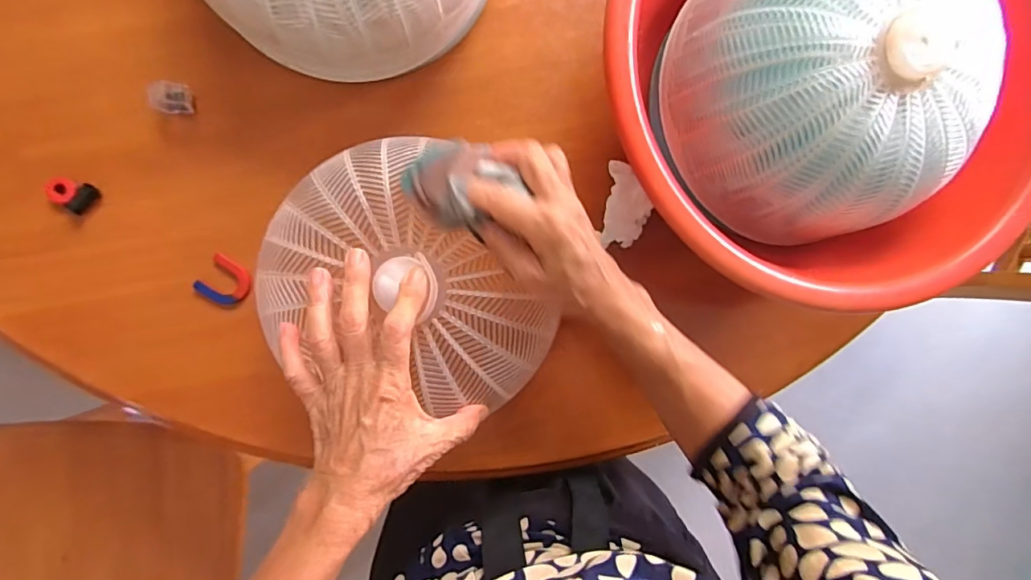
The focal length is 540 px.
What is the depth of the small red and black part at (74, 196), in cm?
43.8
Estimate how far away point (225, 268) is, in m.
0.452
